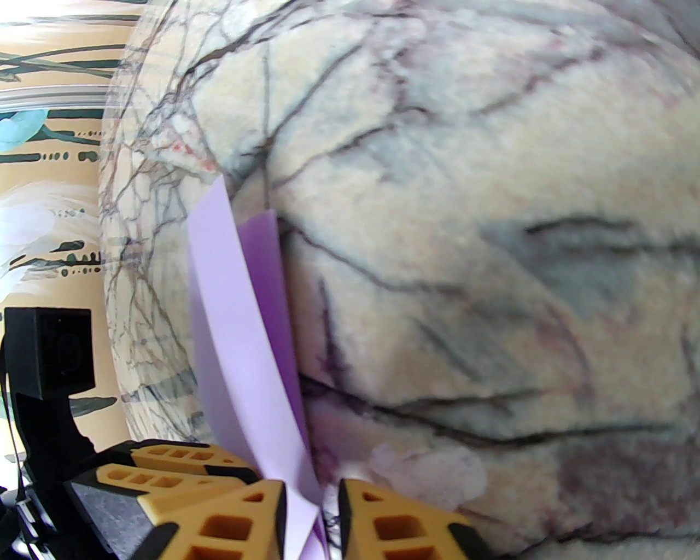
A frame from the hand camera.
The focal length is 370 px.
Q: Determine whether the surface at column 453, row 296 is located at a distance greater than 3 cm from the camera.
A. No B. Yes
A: B
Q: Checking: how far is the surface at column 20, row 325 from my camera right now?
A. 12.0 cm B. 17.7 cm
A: A
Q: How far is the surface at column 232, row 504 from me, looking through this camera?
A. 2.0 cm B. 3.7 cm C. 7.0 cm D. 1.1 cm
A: C
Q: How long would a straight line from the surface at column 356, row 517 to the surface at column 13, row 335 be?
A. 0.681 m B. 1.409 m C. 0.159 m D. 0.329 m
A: C
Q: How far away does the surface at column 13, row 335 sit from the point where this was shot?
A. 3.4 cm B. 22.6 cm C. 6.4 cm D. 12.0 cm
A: D
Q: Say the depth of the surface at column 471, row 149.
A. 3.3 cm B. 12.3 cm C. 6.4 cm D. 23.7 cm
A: C
